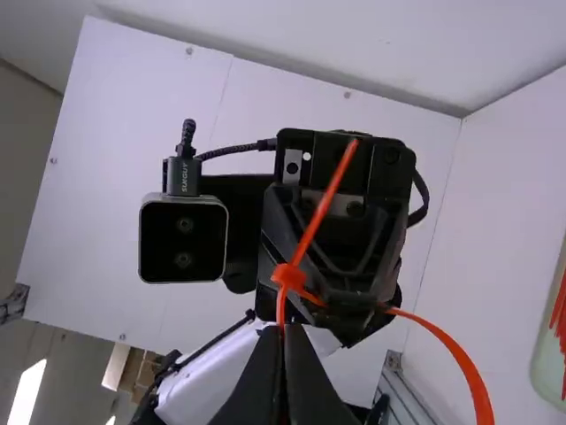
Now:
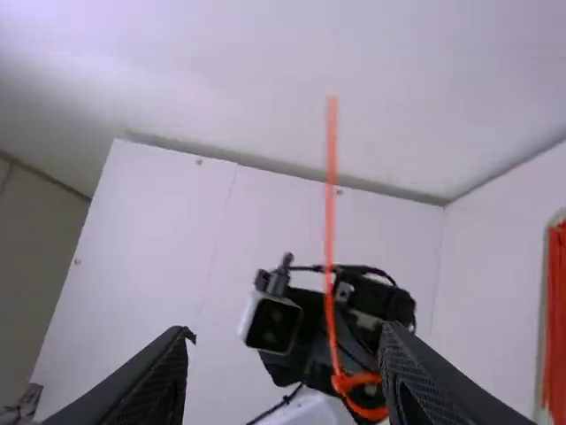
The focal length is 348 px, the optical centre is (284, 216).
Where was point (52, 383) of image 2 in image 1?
[38, 284]
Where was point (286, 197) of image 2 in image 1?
[287, 97]
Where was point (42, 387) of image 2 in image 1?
[28, 287]
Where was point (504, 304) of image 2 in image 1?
[522, 223]
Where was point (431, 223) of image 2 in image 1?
[446, 136]
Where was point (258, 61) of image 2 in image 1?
out of view
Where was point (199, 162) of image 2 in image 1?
[189, 51]
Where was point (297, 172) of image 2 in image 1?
[301, 69]
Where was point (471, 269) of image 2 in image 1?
[487, 186]
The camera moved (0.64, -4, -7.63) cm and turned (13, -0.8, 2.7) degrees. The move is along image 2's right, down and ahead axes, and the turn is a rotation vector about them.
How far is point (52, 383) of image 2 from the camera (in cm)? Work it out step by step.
Same point in image 1: (38, 284)
Lens distortion: small
With the camera's turn undone = (38, 284) rotated by (-13, 0.8, -2.7) degrees = (32, 383)
Disparity in x = 32 - 52 = -20 px
Pixels from centre = 32 - 284 = -252 px
Depth = (focal length * move right - pixels from centre * move ahead) / disparity = (348 * 0.64 - (-252) * (-7.63)) / (-20) = (222.72 - 1922.76) / (-20) = -1700.04 / (-20) = 85.0 cm
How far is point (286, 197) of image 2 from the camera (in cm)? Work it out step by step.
Same point in image 1: (287, 97)
Lens distortion: small
With the camera's turn undone = (287, 97) rotated by (-13, 0.8, -2.7) degrees = (288, 180)
Disparity in y = 180 - 197 = -17 px
Pixels from centre = 180 - 216 = -36 px
Depth = (focal length * move down - pixels from centre * move ahead) / disparity = (348 * (-4) - (-36) * (-7.63)) / (-17) = (-1392 - 274.68) / (-17) = -1666.68 / (-17) = 98.0 cm
